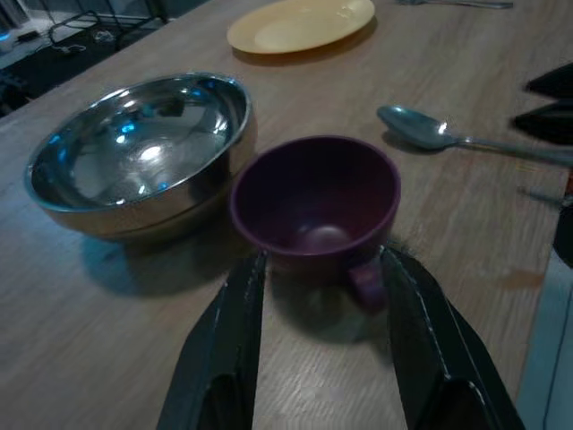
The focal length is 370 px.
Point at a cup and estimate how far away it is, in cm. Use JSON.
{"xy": [313, 201], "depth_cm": 27.4}
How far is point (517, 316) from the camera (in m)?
0.214
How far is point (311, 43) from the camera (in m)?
0.478
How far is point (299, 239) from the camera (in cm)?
26.6
